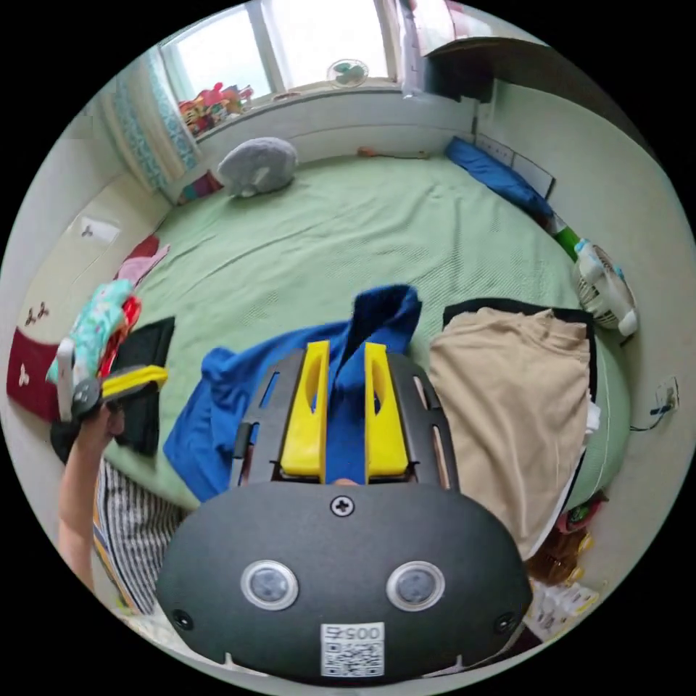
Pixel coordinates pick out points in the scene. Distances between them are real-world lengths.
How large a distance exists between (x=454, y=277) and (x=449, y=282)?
24 mm

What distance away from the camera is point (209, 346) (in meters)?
0.398

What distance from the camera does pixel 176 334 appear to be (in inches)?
16.81

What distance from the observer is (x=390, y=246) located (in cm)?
43.4

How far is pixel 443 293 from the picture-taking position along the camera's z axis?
1.177 ft

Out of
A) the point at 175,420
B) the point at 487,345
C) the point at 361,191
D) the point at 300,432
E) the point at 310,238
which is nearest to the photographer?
the point at 300,432

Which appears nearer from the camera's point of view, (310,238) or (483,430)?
(483,430)

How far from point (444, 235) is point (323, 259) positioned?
1.034 feet

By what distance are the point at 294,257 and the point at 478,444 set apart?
0.518 meters

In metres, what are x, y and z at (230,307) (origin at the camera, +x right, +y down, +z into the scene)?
(-0.289, -0.109, 0.430)

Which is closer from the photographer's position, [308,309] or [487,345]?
[487,345]

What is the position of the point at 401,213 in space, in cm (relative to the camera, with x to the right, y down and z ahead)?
(14.7, -40.1, 49.5)

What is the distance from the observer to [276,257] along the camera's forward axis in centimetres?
48.0

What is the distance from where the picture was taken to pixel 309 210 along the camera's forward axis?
580 millimetres

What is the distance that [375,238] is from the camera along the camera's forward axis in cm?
45.4

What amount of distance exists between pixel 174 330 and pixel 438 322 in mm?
653

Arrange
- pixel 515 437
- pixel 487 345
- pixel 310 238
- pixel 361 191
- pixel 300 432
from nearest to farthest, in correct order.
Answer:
1. pixel 300 432
2. pixel 515 437
3. pixel 487 345
4. pixel 310 238
5. pixel 361 191

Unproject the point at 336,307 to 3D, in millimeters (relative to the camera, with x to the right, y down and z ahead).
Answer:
(-28, -87, 382)

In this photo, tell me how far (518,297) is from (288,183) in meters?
1.020

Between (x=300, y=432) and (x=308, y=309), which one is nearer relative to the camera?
(x=300, y=432)

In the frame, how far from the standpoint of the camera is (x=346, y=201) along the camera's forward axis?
1.867 ft

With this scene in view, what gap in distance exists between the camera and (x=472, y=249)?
41.0 cm

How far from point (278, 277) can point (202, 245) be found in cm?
50.2
